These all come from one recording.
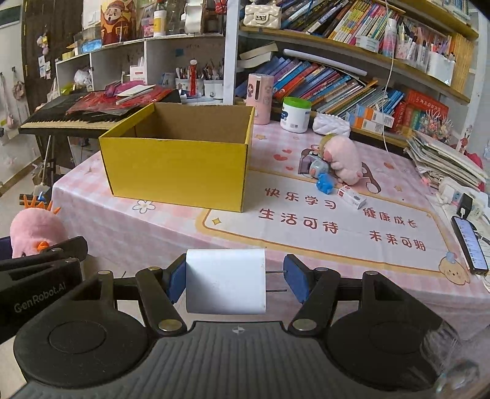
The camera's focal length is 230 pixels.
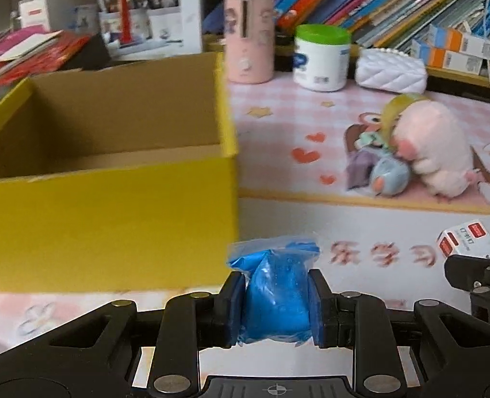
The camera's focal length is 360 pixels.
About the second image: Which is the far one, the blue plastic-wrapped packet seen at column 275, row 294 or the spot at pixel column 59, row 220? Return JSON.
{"result": "spot at pixel column 59, row 220"}

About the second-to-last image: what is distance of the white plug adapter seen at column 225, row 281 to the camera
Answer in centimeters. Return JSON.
{"result_cm": 12.2}

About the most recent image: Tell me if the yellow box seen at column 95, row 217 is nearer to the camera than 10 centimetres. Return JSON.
{"result": false}

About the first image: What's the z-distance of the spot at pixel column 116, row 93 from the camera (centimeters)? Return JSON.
{"result_cm": 77.2}

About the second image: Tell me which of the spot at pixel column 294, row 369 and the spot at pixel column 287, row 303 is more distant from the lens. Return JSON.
{"result": "spot at pixel column 294, row 369"}

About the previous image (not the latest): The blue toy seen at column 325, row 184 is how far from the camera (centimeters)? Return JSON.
{"result_cm": 42.3}

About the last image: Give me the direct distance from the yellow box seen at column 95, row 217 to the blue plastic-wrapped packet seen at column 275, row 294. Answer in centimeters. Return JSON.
{"result_cm": 14.0}

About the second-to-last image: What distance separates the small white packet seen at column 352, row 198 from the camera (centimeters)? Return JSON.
{"result_cm": 40.4}

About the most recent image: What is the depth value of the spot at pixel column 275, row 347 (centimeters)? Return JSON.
{"result_cm": 23.5}

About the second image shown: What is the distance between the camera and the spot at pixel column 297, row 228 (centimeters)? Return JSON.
{"result_cm": 32.6}

